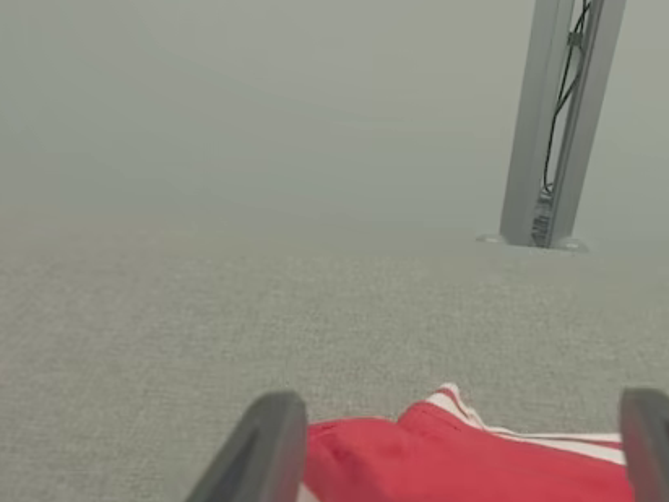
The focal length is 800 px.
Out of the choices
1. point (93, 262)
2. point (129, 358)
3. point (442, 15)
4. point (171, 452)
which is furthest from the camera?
point (442, 15)

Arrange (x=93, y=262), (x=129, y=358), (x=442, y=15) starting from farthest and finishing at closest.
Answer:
1. (x=442, y=15)
2. (x=93, y=262)
3. (x=129, y=358)

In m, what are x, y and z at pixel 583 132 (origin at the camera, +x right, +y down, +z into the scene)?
(0.223, -0.107, 0.705)

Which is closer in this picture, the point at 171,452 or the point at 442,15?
the point at 171,452

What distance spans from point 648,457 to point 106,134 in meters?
0.717

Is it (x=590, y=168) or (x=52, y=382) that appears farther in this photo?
(x=590, y=168)

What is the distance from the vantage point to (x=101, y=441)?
26.1cm

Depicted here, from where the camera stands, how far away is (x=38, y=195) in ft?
2.584

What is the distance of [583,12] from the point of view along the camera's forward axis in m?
0.665

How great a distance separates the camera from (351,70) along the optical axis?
69.9 centimetres

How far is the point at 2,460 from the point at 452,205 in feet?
1.767

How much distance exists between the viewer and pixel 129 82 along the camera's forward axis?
73.1cm

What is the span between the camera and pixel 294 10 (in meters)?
0.686

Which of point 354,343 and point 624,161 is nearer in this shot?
point 354,343

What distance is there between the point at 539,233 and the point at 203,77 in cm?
32.9

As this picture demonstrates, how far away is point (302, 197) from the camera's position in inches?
29.74

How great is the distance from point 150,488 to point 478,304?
0.567 feet

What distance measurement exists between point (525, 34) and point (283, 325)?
0.435 m

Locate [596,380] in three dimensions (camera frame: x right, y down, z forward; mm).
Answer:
(102, 50, 295)

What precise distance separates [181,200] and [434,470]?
0.604 metres

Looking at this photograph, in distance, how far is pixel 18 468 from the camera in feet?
0.822

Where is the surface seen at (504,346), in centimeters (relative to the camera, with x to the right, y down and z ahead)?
(6.9, 3.9, 31.8)

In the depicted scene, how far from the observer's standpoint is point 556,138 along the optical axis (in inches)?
28.04
